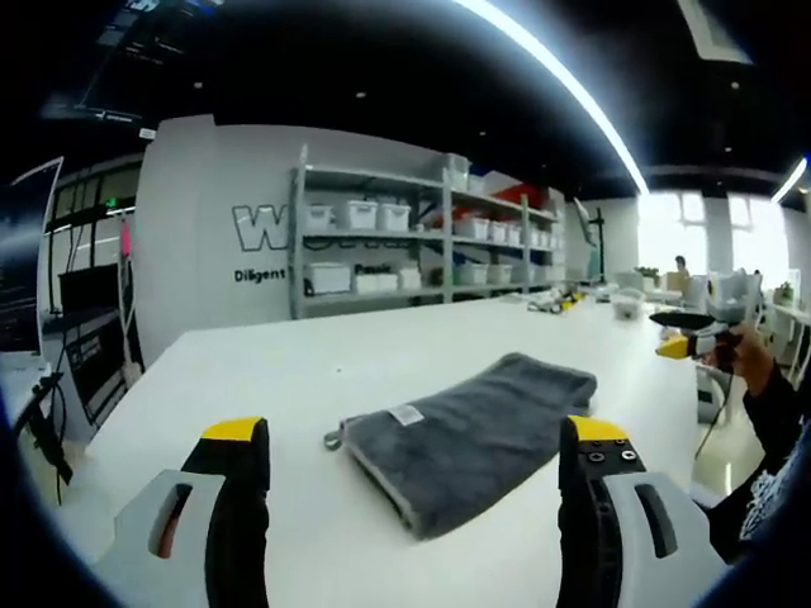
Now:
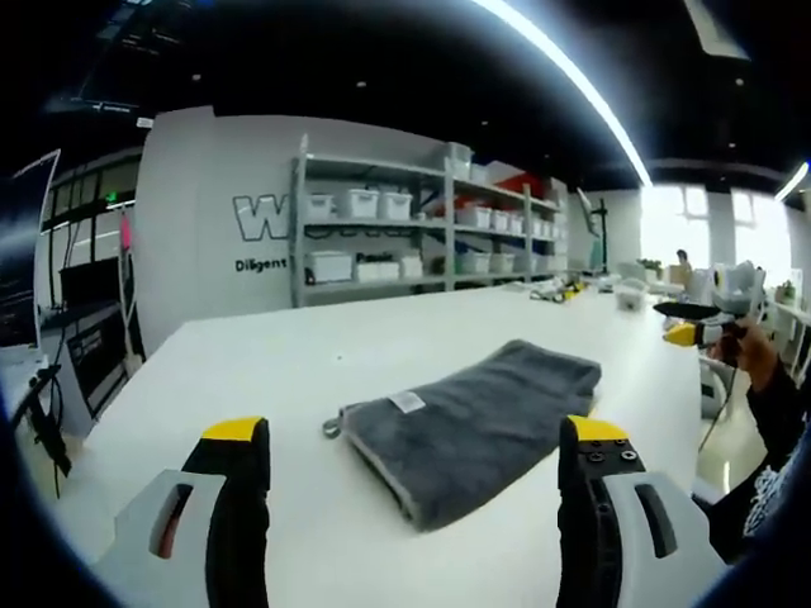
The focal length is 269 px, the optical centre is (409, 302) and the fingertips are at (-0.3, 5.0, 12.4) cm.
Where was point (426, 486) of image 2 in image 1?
[425, 497]
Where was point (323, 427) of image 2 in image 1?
[324, 439]
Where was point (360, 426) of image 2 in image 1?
[360, 438]
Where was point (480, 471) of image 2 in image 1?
[478, 483]
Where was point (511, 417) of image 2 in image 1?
[508, 429]
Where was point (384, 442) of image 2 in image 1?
[384, 454]
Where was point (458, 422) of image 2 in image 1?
[456, 434]
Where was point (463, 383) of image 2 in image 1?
[461, 395]
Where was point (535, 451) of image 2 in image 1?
[532, 461]
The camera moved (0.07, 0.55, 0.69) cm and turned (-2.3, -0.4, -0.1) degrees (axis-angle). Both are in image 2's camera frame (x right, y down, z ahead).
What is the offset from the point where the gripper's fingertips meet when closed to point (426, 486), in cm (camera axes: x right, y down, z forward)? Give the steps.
Match in image 1: (425, 497)
Lens distortion: too large to triangulate
Depth ~ 17.6 cm
Right of the camera ~ 1.3 cm
Down from the camera ~ 14.5 cm
From the fingertips = (right, down, depth) - fingertips = (1.3, 14.5, 17.6) - (-0.3, 5.0, 12.4) = (1.6, 9.5, 5.2) cm
Is that point where the fingertips would close? no
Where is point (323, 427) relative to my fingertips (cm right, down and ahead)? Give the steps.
Match in image 1: (324, 439)
Lens distortion: too large to triangulate
Depth ~ 28.4 cm
Right of the camera ~ -10.3 cm
Down from the camera ~ 14.9 cm
From the fingertips = (right, down, depth) - fingertips = (-10.3, 14.9, 28.4) - (-0.3, 5.0, 12.4) = (-10.0, 9.9, 16.0) cm
Is that point where the fingertips would close? no
